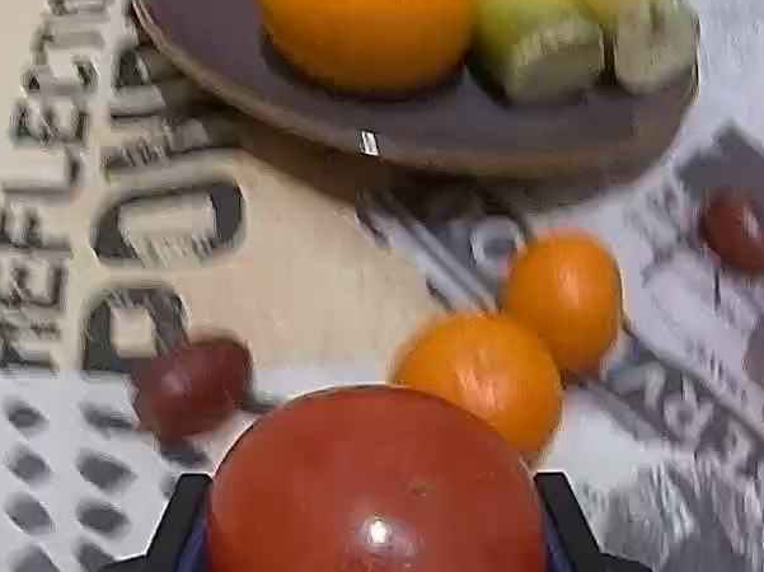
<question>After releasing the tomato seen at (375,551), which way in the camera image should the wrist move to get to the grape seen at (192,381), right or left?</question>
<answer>left</answer>
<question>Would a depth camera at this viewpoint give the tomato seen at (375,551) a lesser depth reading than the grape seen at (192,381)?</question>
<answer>yes</answer>
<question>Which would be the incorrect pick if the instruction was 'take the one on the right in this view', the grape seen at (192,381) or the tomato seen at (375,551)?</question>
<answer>the grape</answer>
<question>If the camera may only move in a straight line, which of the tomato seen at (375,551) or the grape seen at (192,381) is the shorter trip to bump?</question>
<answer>the tomato</answer>
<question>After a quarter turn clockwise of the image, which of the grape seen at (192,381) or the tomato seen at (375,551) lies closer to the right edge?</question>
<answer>the grape</answer>
